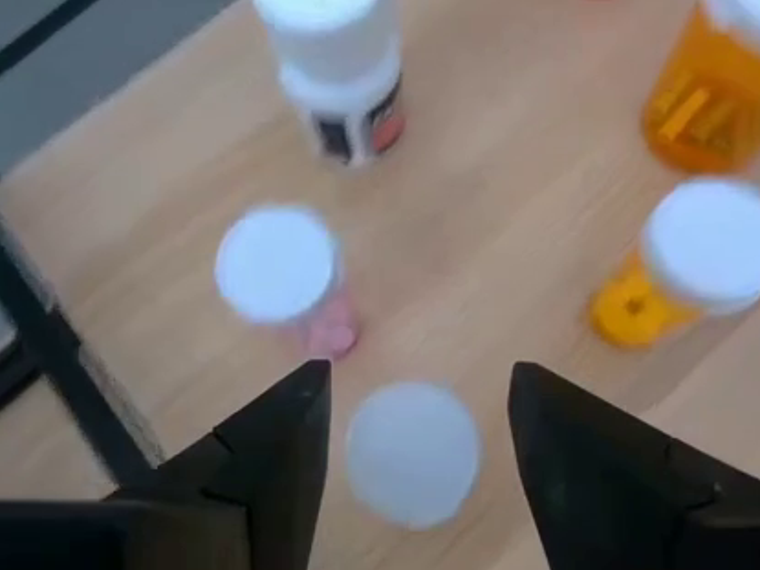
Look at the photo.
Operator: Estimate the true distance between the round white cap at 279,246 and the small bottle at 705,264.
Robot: That's roughly 8.9 cm.
